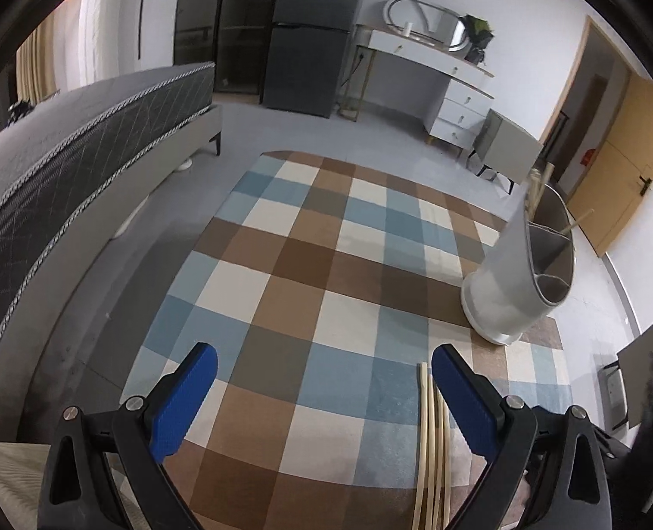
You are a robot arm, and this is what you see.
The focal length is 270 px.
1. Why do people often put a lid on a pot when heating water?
A lid keeps heat and steam in, so the water boils sooner.
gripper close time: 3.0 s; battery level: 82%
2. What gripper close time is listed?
3.0 s
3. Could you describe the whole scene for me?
A gripper with blue pads on its fingers is held over a checkered surface in brown, blue and cream, where some thin sticks lie beside a pale divided holder with more sticks in it. Around it is a bright room with a bed on the left, a white dressing table with a mirror at the back, and an open wooden door on the right.
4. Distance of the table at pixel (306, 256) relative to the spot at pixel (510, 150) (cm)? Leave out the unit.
174.7
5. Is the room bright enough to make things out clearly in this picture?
Yes, the room is brightly and fairly evenly lit, so most things are easy to make out.
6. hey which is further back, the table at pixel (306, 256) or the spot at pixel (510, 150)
spot at pixel (510, 150)
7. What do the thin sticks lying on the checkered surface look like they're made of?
They look like they're made of pale wood or bamboo.
